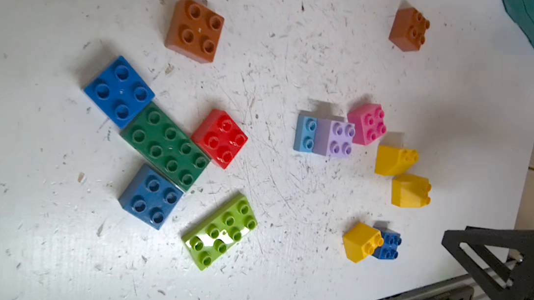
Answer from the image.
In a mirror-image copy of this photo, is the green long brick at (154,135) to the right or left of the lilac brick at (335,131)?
right
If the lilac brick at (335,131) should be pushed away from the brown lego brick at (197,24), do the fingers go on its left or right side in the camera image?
left
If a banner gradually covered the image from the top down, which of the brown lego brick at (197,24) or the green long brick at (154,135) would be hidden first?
the brown lego brick
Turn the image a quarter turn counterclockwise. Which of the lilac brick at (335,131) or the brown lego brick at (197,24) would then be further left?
the brown lego brick
